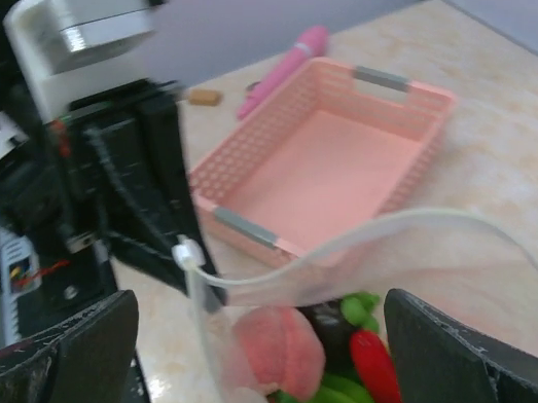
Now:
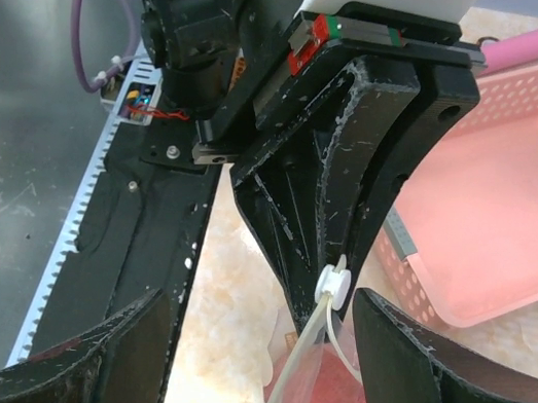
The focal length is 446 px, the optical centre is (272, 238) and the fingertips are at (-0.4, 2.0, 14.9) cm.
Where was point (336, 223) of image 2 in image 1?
[162, 220]
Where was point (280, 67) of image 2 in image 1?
[63, 159]
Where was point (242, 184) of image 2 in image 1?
[113, 245]
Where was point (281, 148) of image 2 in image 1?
[106, 203]
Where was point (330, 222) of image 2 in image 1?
[158, 222]
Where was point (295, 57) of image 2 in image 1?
[61, 147]
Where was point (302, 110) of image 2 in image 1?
[92, 172]
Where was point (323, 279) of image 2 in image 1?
[177, 253]
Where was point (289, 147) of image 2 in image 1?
[110, 194]
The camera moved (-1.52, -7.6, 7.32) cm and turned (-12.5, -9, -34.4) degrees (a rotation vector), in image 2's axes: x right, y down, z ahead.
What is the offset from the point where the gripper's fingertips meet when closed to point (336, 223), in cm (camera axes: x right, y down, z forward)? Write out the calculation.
Match in image 1: (162, 220)
Lens distortion: small
Without the rotation = (162, 220) rotated by (12.5, 9, 34.4) degrees = (286, 86)
Disparity in y = 86 - 223 = -137 px
Pixels from centre = 86 - 238 = -152 px
Depth = (focal length * move down - pixels from centre * move ahead) / disparity = (446 * (-7.6) - (-152) * 7.32) / (-137) = (-3389.6 - (-1112.64)) / (-137) = -2276.96 / (-137) = 16.6 cm
Right of the camera = (x - centre x) * depth / focal length = (336 - 272) * 16.6 / 446 = 2.4 cm
Down from the camera = (y - centre y) * depth / focal length = (223 - 238) * 16.6 / 446 = -0.6 cm
Offset = (right, down, depth) - fingertips = (2.4, -0.6, 16.6) - (-0.4, 2.0, 14.9) = (2.8, -2.6, 1.7) cm
Would closing now pinch that exact spot? no
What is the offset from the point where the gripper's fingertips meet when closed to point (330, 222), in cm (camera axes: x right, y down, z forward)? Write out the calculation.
Match in image 1: (158, 222)
Lens distortion: small
Without the rotation = (158, 222) rotated by (12.5, 9, 34.4) degrees = (281, 86)
Disparity in y = 86 - 222 = -136 px
Pixels from centre = 86 - 238 = -152 px
Depth = (focal length * move down - pixels from centre * move ahead) / disparity = (446 * (-7.6) - (-152) * 7.32) / (-136) = (-3389.6 - (-1112.64)) / (-136) = -2276.96 / (-136) = 16.7 cm
Right of the camera = (x - centre x) * depth / focal length = (330 - 272) * 16.7 / 446 = 2.2 cm
Down from the camera = (y - centre y) * depth / focal length = (222 - 238) * 16.7 / 446 = -0.6 cm
Offset = (right, down, depth) - fingertips = (2.2, -0.6, 16.7) - (-0.4, 2.0, 14.9) = (2.6, -2.6, 1.8) cm
Would closing now pinch that exact spot? no
